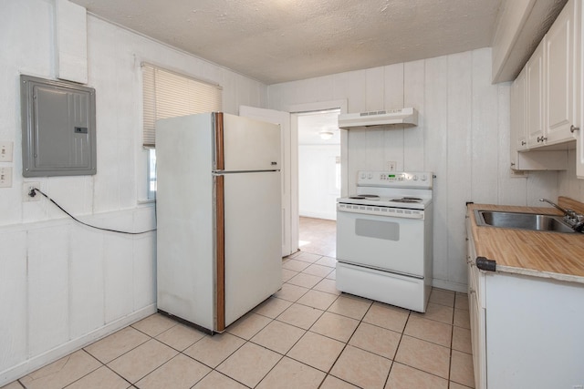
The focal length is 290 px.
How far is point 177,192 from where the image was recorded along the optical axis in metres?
2.34

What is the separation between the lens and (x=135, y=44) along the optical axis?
7.95 feet

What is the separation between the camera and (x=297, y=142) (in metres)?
4.16

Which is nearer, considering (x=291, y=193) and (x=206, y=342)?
(x=206, y=342)

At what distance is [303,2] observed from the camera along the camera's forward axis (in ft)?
6.54

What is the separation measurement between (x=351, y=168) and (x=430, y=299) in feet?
5.25

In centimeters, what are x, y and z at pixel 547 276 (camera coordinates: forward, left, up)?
(111, -97, -31)

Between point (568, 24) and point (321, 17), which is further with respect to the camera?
point (321, 17)

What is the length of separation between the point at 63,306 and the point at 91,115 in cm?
134

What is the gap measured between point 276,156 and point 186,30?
1.25m

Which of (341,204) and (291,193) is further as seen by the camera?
(291,193)

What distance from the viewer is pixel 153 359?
1.97 meters

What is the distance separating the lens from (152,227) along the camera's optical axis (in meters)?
2.57

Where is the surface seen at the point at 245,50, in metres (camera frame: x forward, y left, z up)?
(2.84, 0.45, 1.39)

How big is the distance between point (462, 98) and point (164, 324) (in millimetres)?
3393

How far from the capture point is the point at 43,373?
6.05ft

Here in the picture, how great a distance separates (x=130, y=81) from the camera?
2.39 metres

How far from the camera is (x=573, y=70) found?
1.26 metres

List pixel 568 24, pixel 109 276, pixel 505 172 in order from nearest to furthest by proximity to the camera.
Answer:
pixel 568 24 → pixel 109 276 → pixel 505 172

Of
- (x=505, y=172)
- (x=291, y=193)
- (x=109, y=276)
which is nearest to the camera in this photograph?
(x=109, y=276)

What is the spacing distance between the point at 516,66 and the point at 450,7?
73 cm

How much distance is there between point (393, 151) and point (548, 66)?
1.69 meters

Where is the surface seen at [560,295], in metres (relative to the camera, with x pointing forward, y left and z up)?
(1.17, -1.06, -0.40)
